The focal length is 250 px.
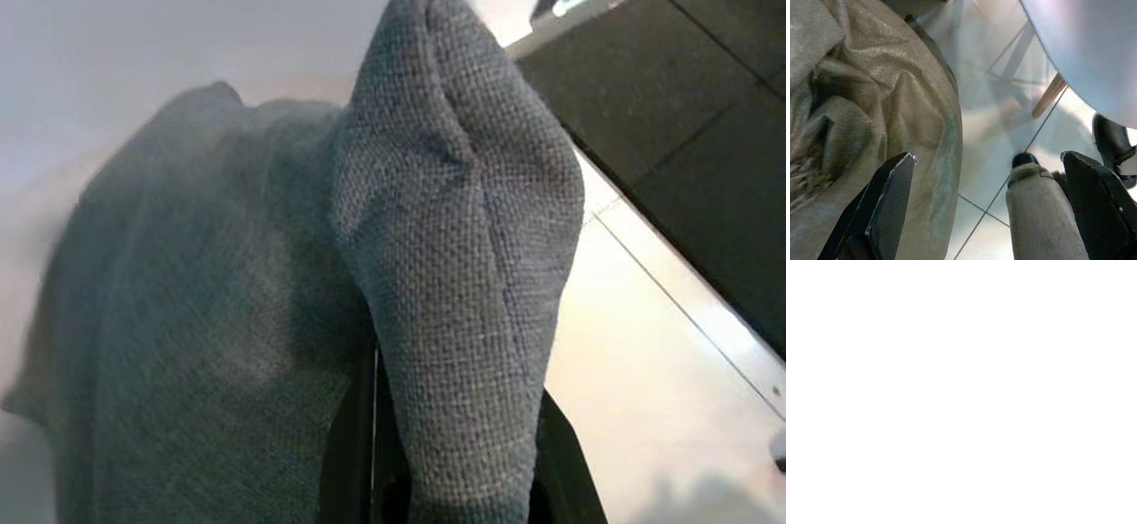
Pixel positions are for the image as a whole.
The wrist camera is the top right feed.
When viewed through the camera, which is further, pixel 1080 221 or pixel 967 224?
pixel 967 224

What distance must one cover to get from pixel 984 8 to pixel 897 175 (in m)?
0.655

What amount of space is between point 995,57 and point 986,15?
0.118 metres

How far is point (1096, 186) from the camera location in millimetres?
82

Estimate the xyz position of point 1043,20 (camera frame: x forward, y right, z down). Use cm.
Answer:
(20.5, 6.6, -9.1)

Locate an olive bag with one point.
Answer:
[850,118]

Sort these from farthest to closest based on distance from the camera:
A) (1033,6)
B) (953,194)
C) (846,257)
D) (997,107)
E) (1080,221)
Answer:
(997,107)
(953,194)
(1033,6)
(1080,221)
(846,257)

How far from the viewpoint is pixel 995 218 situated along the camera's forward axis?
24.82 inches

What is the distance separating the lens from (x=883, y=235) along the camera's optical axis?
7.7 centimetres

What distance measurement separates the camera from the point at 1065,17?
0.647 ft

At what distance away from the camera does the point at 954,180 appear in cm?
34.4

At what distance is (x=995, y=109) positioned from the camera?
0.628 m

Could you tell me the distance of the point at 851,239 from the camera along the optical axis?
0.217 ft

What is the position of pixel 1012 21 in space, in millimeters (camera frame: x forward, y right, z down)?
(639, 126, -278)

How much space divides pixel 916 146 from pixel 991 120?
1.223ft

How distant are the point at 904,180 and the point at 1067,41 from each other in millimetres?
178

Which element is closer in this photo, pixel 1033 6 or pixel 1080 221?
pixel 1080 221

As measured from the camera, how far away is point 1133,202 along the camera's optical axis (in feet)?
0.237
